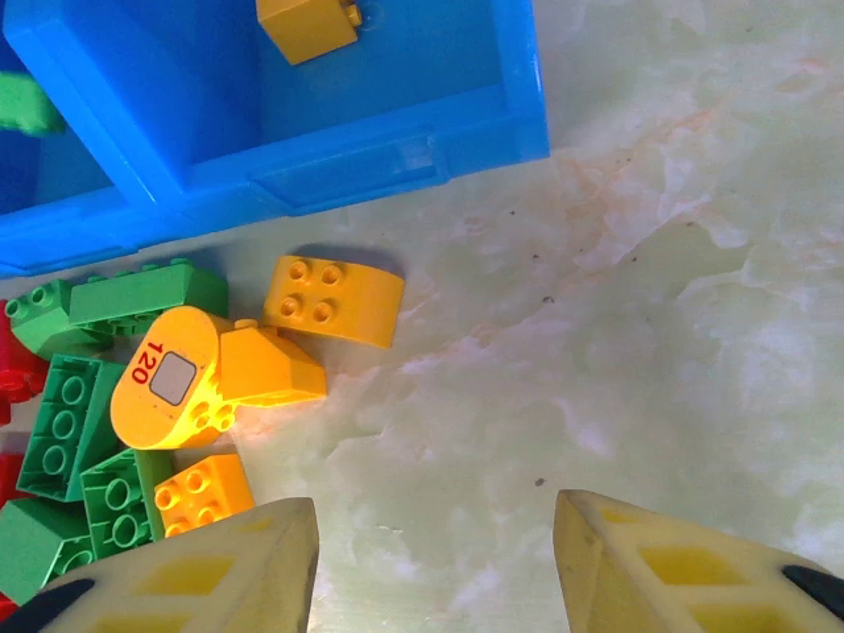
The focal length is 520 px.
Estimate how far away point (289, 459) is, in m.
0.226
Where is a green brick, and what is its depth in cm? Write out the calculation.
Position in the image: (119, 306)
Edge pixels: (70, 315), (225, 282)
Apparent size = sqrt((225 - 70)^2 + (315 - 282)^2) = 158 px
Actual size: about 7.1 cm
Distance = focal length * actual size / apparent size = 520 * 7.1 / 158 = 23.4 cm
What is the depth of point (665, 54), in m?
0.219
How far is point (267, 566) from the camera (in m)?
0.068
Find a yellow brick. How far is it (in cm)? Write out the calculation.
Position in the image: (306, 29)
Edge pixels: (267, 32), (355, 32)
Apparent size = 355 - 267 = 88 px
Actual size: about 4.3 cm
Distance = focal length * actual size / apparent size = 520 * 4.3 / 88 = 25.4 cm
